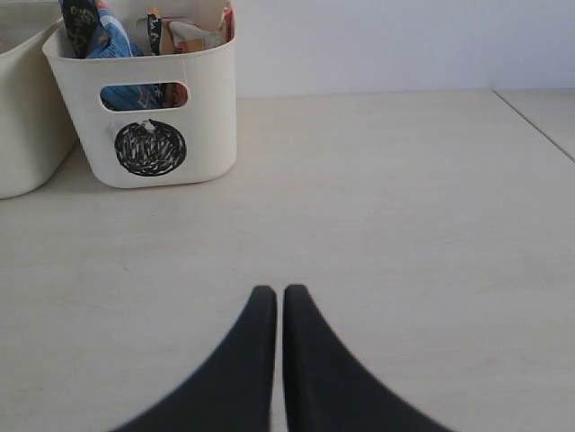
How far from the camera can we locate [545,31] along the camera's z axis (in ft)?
2.068

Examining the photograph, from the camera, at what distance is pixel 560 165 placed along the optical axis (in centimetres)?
50.1

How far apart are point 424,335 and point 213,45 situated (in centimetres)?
36.5

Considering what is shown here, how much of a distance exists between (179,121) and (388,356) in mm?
277

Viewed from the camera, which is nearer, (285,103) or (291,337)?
(291,337)

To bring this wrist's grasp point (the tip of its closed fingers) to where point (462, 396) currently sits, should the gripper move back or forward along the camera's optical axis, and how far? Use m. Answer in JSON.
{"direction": "forward", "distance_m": 0.160}

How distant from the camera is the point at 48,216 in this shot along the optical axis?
1.428 feet

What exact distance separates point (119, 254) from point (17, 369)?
0.117 m

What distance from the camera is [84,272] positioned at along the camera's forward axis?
1.223ft

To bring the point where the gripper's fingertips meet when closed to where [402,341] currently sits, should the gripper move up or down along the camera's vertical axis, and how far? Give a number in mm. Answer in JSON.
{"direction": "down", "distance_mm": 69}

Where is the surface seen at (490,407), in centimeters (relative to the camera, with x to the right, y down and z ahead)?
(12.5, 12.8, 27.4)

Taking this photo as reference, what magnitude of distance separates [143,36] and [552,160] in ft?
1.709

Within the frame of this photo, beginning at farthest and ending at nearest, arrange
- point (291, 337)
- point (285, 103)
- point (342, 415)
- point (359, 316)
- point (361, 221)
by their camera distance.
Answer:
point (285, 103) > point (361, 221) > point (359, 316) > point (291, 337) > point (342, 415)

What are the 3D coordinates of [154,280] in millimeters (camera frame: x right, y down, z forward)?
(-108, 68, 364)

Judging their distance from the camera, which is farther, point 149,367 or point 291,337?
point 149,367

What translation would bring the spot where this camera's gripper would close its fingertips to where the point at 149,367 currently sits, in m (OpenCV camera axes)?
(-0.091, 0.082, 0.179)

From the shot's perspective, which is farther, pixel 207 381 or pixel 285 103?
pixel 285 103

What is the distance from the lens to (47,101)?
1.515 ft

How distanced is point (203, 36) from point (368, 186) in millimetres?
249

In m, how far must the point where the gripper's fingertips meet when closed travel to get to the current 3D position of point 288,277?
0.246

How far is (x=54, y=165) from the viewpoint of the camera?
1.604 feet

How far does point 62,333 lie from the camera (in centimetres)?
32.3

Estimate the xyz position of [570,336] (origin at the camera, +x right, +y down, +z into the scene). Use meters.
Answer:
(0.200, 0.098, 0.315)

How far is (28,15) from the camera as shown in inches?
22.83

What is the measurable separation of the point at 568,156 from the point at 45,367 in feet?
1.832

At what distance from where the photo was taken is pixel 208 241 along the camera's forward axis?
403 millimetres

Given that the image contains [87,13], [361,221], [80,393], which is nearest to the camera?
[80,393]
